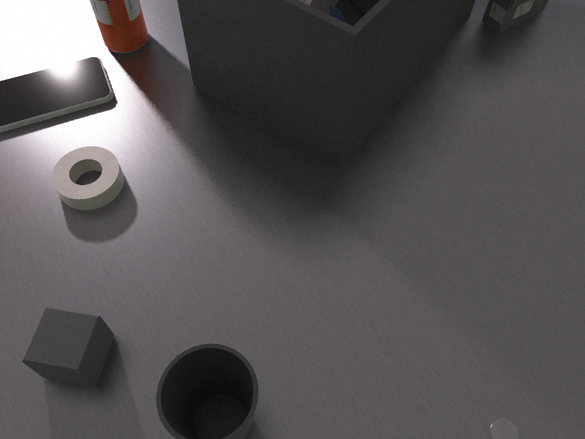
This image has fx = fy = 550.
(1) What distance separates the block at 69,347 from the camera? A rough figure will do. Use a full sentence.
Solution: The distance between the lens and the block at 69,347 is 42 centimetres.
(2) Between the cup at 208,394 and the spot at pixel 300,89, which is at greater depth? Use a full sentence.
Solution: Of the cup at 208,394 and the spot at pixel 300,89, the one farther from the camera is the spot at pixel 300,89.
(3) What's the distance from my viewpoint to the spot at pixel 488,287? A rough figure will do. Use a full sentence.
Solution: The spot at pixel 488,287 is at a depth of 50 centimetres.
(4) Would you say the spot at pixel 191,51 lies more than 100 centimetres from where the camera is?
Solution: No
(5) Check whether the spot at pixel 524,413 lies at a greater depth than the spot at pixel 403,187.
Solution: No
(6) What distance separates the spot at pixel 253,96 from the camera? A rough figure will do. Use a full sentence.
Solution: The depth of the spot at pixel 253,96 is 57 centimetres.
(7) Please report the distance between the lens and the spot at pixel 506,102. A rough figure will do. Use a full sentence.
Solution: The distance between the lens and the spot at pixel 506,102 is 62 centimetres.
